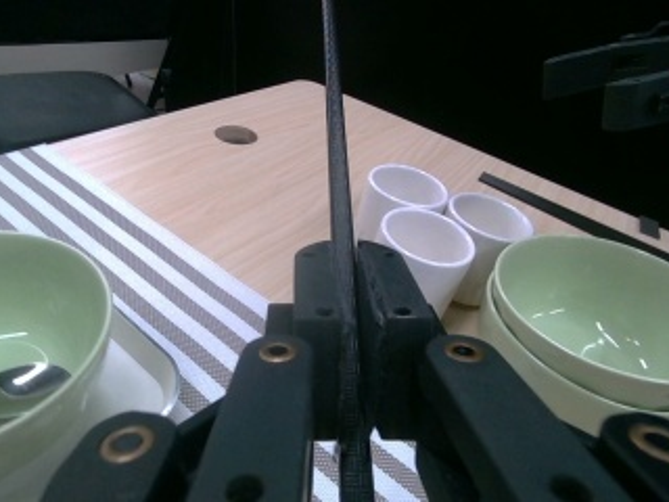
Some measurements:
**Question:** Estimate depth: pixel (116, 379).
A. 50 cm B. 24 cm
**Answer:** B

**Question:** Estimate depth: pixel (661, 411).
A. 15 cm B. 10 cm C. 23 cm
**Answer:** C

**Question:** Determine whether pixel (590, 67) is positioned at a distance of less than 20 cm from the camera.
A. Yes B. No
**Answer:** B

